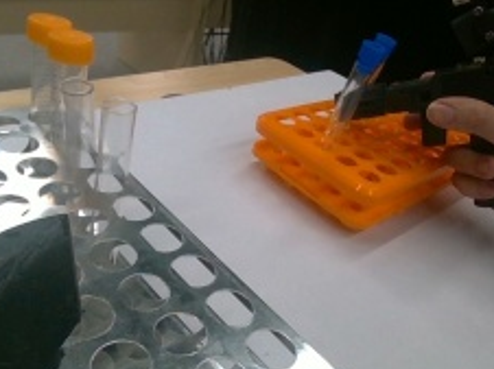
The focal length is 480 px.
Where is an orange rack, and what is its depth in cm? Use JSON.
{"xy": [368, 173], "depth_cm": 35.5}
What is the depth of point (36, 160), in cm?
22.9
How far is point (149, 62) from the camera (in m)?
2.08
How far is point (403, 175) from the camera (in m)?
0.36
